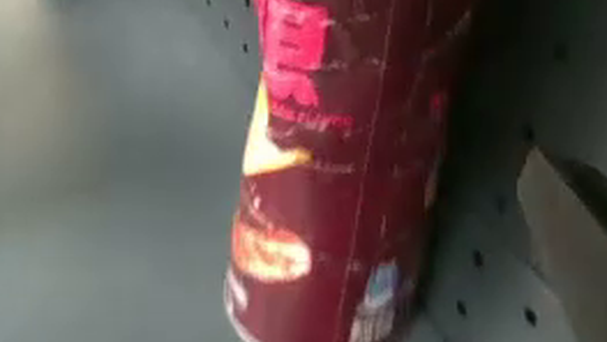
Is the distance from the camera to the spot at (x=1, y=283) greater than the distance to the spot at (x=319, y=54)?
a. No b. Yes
b
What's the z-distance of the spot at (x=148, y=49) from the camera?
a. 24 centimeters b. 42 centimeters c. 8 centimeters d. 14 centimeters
b
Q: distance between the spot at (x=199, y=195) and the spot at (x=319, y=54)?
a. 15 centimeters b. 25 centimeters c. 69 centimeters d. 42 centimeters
a
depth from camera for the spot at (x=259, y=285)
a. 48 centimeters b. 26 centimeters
b
